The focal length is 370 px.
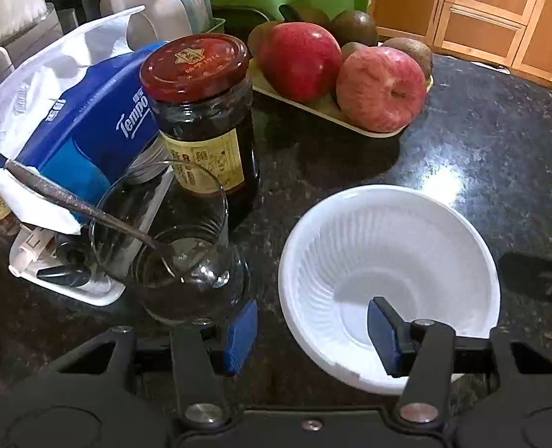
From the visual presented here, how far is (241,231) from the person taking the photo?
0.277 meters

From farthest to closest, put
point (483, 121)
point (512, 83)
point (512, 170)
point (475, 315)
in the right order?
point (512, 83), point (483, 121), point (512, 170), point (475, 315)

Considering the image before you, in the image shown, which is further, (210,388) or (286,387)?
(286,387)

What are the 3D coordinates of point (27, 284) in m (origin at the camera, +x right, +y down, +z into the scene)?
(-0.216, 0.051, 0.258)

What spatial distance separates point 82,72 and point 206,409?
10.23 inches

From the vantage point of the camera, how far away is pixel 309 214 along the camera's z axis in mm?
210

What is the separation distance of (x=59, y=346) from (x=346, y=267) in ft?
0.728

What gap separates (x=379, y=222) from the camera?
0.226 meters

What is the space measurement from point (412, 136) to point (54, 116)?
1.008 feet

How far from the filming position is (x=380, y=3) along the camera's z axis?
196.2cm

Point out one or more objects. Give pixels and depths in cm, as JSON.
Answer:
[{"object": "white ribbed plastic bowl", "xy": [388, 264], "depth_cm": 24.2}, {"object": "spoon", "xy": [178, 254], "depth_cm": 22.5}, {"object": "tissue pack", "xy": [80, 131], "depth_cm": 20.5}, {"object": "dark granite counter", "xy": [530, 156], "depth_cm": 31.2}, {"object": "red lid", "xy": [194, 67], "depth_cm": 18.8}]

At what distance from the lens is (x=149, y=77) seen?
0.617 feet

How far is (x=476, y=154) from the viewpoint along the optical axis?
31.4 centimetres

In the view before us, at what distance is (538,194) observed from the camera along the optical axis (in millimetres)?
284

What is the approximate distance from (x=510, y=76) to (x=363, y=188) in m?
0.368

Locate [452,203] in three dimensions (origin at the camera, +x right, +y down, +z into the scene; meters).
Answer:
(0.148, -0.017, 0.283)

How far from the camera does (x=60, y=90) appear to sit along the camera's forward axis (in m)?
0.218

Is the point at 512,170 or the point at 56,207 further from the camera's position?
the point at 512,170
